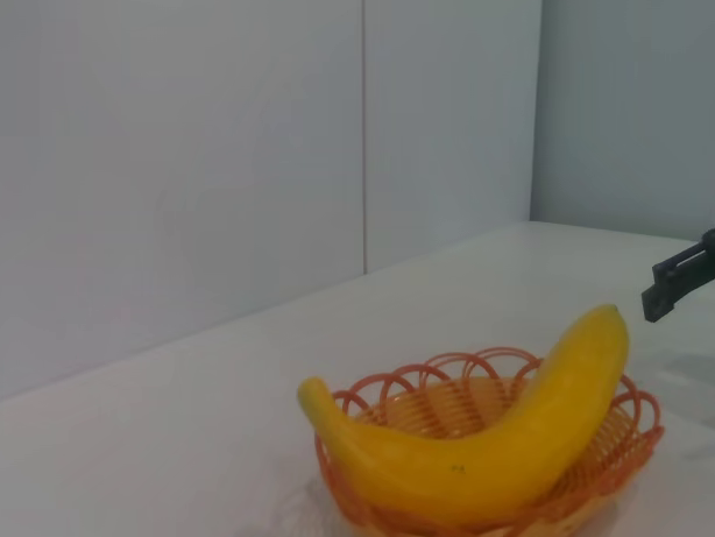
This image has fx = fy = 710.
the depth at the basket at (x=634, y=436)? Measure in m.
Somewhere near 0.340m.

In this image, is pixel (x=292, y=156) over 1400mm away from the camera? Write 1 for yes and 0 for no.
0

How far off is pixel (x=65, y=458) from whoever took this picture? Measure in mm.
It's roughly 383mm from the lens.

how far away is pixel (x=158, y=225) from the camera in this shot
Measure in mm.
Maybe 511mm.

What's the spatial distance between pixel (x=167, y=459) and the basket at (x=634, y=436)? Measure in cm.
The distance is about 23.7cm.

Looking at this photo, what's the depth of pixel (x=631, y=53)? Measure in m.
Looks like 0.861m.

